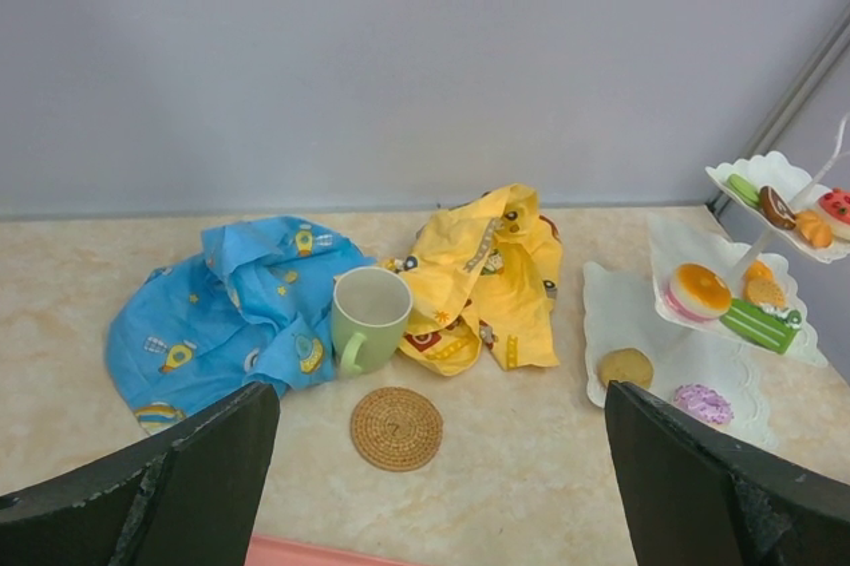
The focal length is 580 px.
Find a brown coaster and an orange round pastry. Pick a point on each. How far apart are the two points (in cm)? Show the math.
Brown coaster: at (395, 418), depth ≈ 62.1 cm
Orange round pastry: at (699, 295), depth ≈ 60.8 cm
Offset in the image plane ≈ 34.7 cm
Depth offset = 62.1 − 60.8 = 1.3 cm
Distance = √(offset in the image plane² + depth offset²) = √(34.7² + 1.3²) = 34.7 cm
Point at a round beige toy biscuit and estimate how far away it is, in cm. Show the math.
Location: (624, 364)
Edge pixels: (597, 365), (652, 369)
Size in pixels = √((652 − 597)² + (369 − 365)²) = 55 px
Real size ≈ 6.6 cm
Depth = focal length × real size / size in pixels = 580 × 6.6 / 55 = 69.6 cm
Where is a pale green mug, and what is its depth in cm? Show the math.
Location: (372, 307)
Edge pixels: (372, 266), (372, 369)
Size in pixels = 369 − 266 = 103 px
Real size ≈ 11.1 cm
Depth = focal length × real size / size in pixels = 580 × 11.1 / 103 = 62.5 cm
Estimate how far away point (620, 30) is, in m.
0.737
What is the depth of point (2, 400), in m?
0.544
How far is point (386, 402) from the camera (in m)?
0.631
